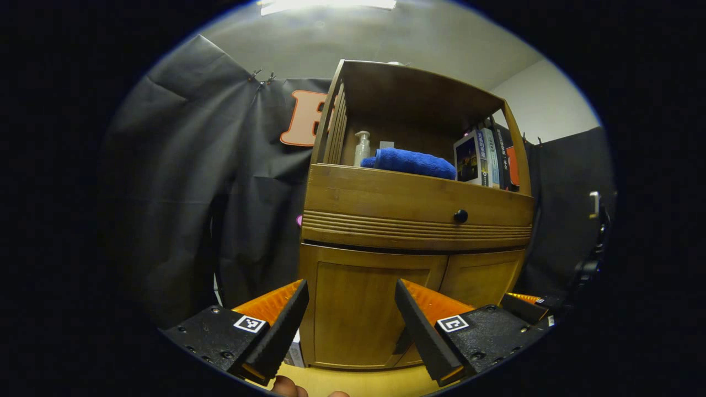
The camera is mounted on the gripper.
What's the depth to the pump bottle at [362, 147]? 0.510 meters
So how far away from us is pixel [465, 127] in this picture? 0.582 meters
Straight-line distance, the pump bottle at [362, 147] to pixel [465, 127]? 0.490 meters
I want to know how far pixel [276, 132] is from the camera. 0.649 meters
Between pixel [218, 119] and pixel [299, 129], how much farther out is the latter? 0.210 meters
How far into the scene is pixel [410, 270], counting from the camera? 0.275 meters
